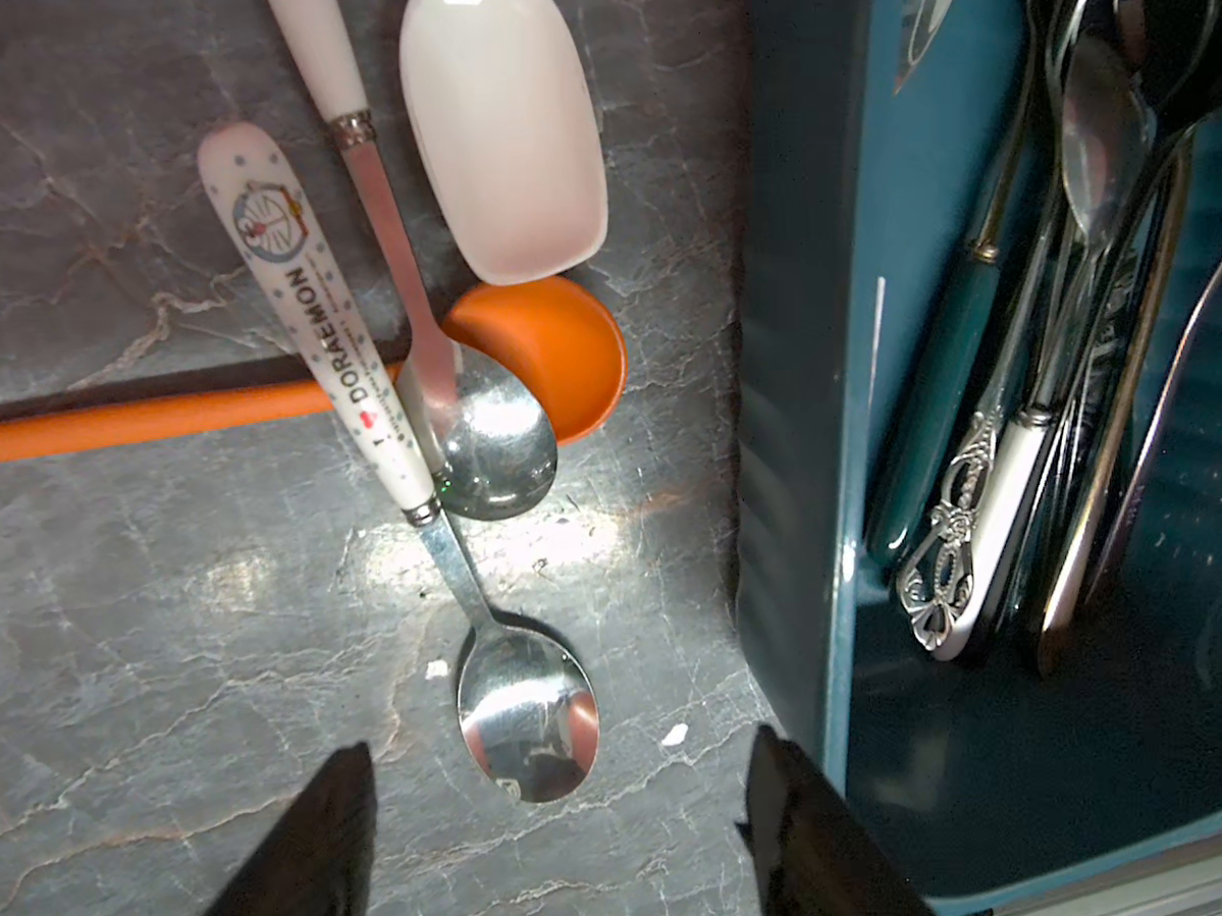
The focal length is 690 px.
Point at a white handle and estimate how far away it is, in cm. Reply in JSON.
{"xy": [257, 197], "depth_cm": 12.6}
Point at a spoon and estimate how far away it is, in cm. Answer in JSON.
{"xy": [528, 714], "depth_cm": 18.2}
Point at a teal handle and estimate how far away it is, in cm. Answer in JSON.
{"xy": [930, 409], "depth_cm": 19.2}
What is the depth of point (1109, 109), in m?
0.170
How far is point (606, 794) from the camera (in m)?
0.214
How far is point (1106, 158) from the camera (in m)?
0.172
